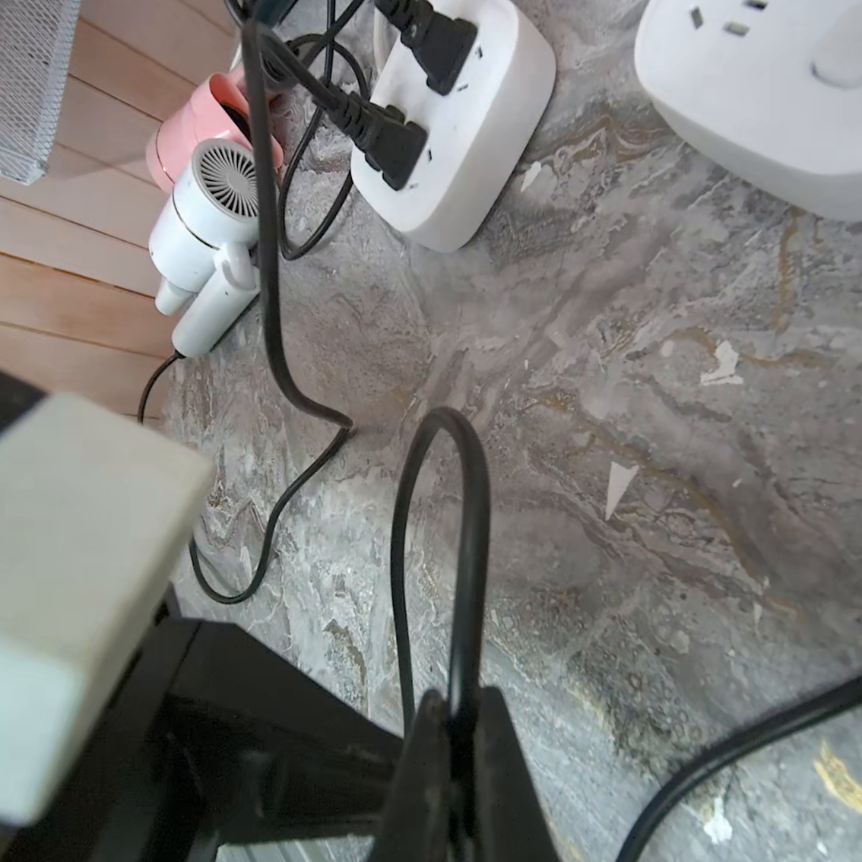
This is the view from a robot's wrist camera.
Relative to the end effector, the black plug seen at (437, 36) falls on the left.
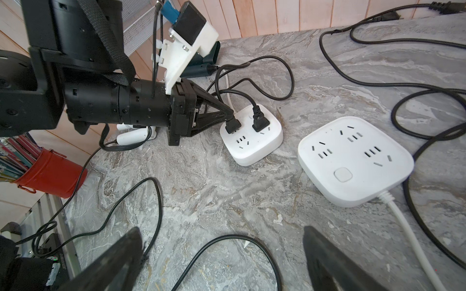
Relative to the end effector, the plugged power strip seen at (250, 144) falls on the right.
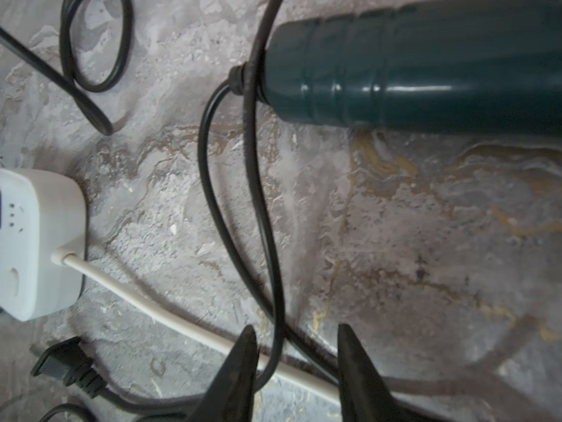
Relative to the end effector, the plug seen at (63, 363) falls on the left.
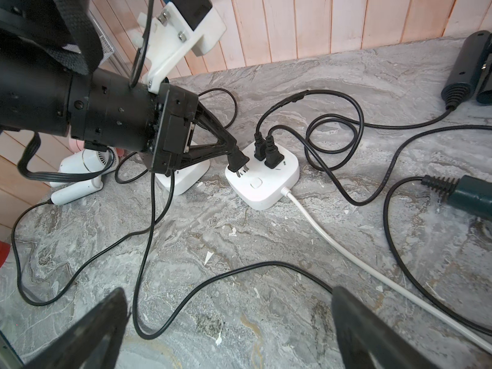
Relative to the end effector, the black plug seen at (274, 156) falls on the right.
